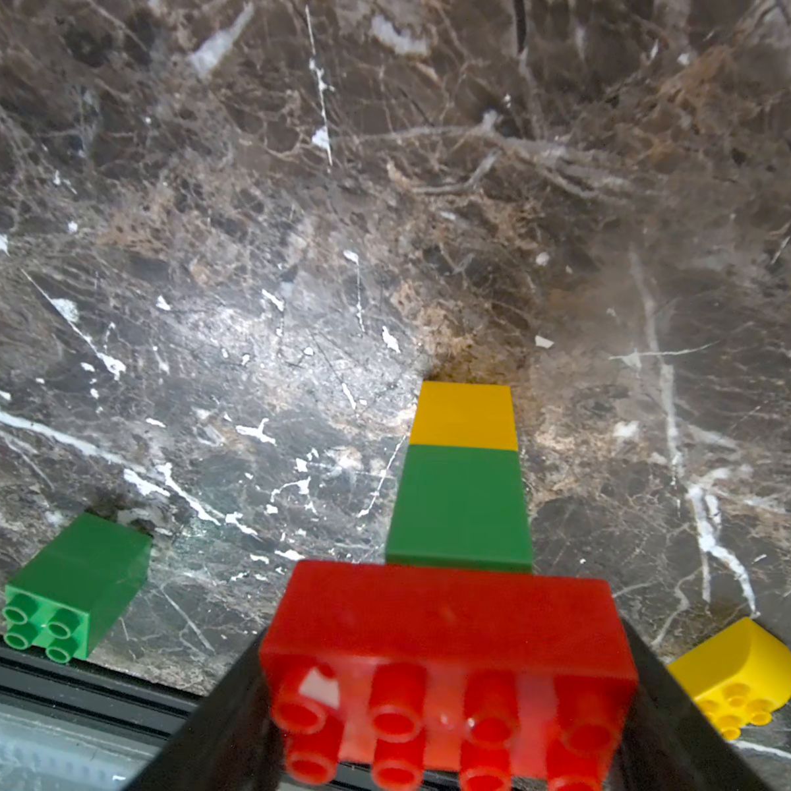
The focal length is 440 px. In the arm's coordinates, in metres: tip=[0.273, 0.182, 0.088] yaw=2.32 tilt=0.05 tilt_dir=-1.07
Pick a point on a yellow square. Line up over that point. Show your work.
Yellow square: at (463, 413)
Spot straight below the gripper: (448, 646)
Offset right in the picture ~ 0.001 m
Offset up in the picture ~ 0.020 m
Picture right, in the arm's axes = (cos(yaw), sin(yaw)) = (cos(2.32), sin(2.32)) = (-0.681, 0.732)
Picture up, in the arm's axes = (-sin(yaw), cos(yaw)) = (-0.732, -0.681)
Move = offset right * picture right + offset up * picture up = 0.001 * (-0.681, 0.732) + 0.020 * (-0.732, -0.681) = (-0.015, -0.013) m
New position = tip + move = (0.273, 0.182) + (-0.015, -0.013) = (0.258, 0.169) m
Distance to move = sqrt((-0.015)**2 + (-0.013)**2) = 0.01985 m
Lined up to begin with (within 0.02 m)? 0.01985 < 0.02, so yes
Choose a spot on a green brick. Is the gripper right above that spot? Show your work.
Green brick: at (72, 591)
Spot straight below the gripper: (448, 646)
Offset right in the picture ~ -0.152 m
Offset up in the picture ~ -0.054 m, ignoring height (the point only appears above the landing spot because of the viewpoint)
Picture right, in the arm's axes = (cos(yaw), sin(yaw)) = (cos(2.32), sin(2.32)) = (-0.681, 0.732)
Picture up, in the arm's axes = (-sin(yaw), cos(yaw)) = (-0.732, -0.681)
Move = offset right * picture right + offset up * picture up = -0.152 * (-0.681, 0.732) + (-0.054) * (-0.732, -0.681) = (0.143, -0.074) m
New position = tip + move = (0.273, 0.182) + (0.143, -0.074) = (0.416, 0.108) m
Distance to move = sqrt(0.143**2 + (-0.074)**2) = 0.161 m
Lined up (within 0.02 m)? 0.161 >= 0.02, so no
